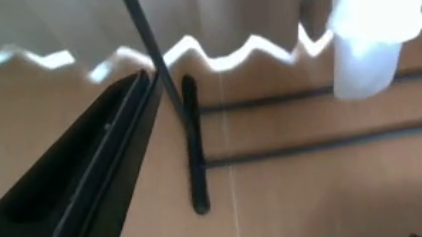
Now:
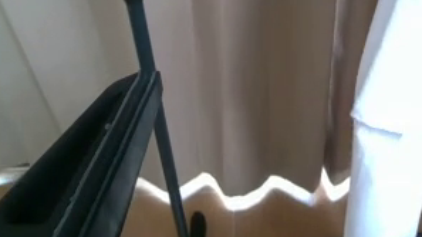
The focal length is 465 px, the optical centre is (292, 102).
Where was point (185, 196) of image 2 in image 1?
[171, 62]
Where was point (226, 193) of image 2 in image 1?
[210, 55]
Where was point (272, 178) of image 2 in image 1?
[252, 38]
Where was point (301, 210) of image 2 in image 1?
[283, 66]
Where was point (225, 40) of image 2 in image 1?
out of view
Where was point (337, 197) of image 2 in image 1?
[316, 52]
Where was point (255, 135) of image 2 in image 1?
[230, 3]
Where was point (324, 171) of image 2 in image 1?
[301, 28]
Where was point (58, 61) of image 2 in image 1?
out of view
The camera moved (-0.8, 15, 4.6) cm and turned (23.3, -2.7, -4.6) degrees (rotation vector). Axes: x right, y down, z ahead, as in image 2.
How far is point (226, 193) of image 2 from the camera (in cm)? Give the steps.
Same point in image 1: (210, 55)
Lens distortion: small
Corrected for the turn = (210, 55) rotated by (-23.3, 2.7, 4.6) degrees = (226, 242)
Disparity in y = 242 − 193 = 49 px
Pixels from centre = 242 − 102 = 140 px
Depth = (focal length × move down − pixels from centre × move ahead) ÷ disparity = (465 × 15 − 140 × 4.6) ÷ 49 = (6975 − 644) ÷ 49 = 6331 ÷ 49 = 129.2 cm
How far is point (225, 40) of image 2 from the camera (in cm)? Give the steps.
Same point in image 1: out of view, so can't triangulate
Depth by eye ≈ 98.1 cm
